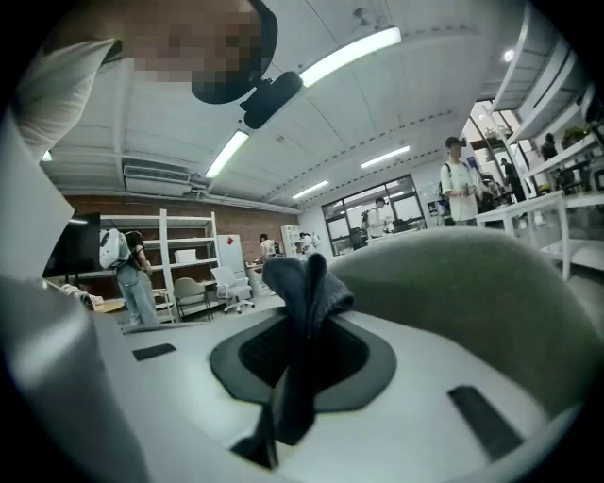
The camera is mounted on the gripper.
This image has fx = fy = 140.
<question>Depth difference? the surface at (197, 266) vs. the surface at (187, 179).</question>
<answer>around 0.40 metres</answer>
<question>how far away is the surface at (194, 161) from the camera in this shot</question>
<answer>around 2.16 metres</answer>
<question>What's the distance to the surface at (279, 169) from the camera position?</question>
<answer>around 3.31 metres</answer>
